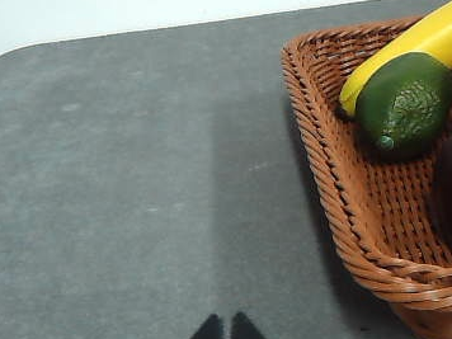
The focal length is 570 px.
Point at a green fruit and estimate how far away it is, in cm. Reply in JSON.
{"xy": [405, 99], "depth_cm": 34.1}
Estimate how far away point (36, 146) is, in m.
0.47
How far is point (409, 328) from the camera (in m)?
0.26
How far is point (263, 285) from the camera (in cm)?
30.4
